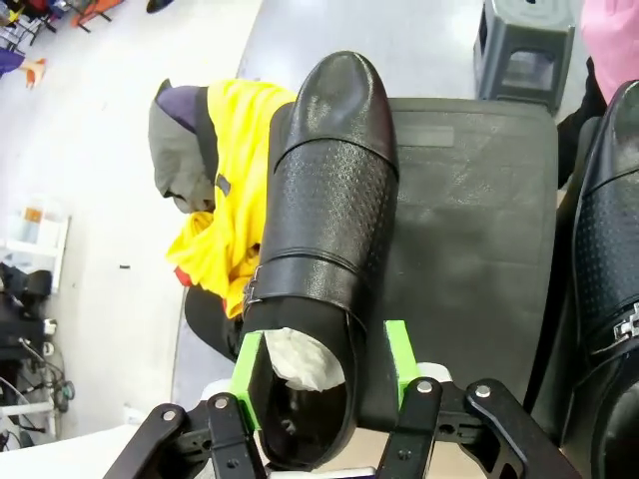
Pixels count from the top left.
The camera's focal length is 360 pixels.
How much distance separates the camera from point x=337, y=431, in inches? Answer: 8.0
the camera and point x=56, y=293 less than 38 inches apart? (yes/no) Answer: No.
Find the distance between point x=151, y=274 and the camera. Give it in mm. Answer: 1610
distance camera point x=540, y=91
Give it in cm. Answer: 101.9
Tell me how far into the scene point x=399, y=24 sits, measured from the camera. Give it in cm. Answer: 138.2
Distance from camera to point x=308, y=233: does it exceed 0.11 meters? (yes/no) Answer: Yes.
